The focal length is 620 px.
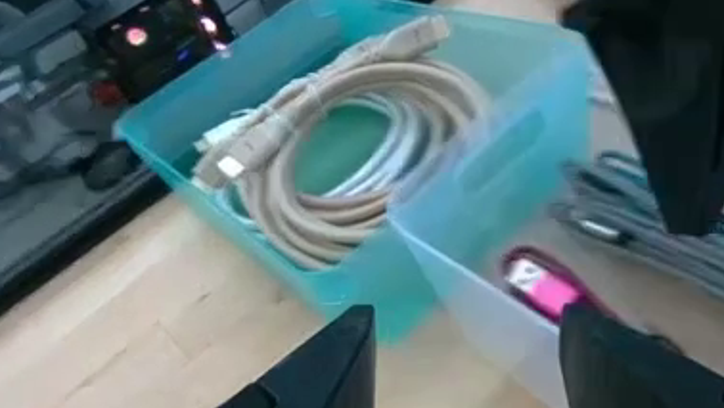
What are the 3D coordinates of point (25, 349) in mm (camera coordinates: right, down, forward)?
(-207, 90, 395)

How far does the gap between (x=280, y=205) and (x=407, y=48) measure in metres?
0.123

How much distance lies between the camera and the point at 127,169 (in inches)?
98.14

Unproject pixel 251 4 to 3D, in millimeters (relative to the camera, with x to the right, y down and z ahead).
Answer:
(-571, -1043, 3316)

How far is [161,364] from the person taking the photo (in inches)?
13.46

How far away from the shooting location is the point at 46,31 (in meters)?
2.497

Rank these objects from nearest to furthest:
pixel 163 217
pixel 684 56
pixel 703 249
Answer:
1. pixel 684 56
2. pixel 703 249
3. pixel 163 217

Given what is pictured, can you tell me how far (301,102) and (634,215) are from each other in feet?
0.644

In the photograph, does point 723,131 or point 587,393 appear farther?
point 723,131

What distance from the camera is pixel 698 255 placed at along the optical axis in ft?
0.783

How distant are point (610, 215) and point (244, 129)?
9.59 inches

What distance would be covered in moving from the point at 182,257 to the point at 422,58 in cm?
19.7

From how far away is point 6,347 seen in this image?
40.3 cm

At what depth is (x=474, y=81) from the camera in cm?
35.9

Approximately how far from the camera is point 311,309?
0.331 metres

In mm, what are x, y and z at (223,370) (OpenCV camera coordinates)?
(-71, 85, 321)

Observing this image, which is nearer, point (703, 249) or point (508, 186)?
point (703, 249)

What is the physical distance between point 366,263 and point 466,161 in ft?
0.198

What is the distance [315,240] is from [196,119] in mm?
173

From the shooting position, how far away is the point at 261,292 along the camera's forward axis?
355 mm

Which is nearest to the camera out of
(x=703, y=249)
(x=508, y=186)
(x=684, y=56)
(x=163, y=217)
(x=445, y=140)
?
(x=684, y=56)

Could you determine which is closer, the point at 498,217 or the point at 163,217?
the point at 498,217

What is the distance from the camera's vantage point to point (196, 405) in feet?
1.024
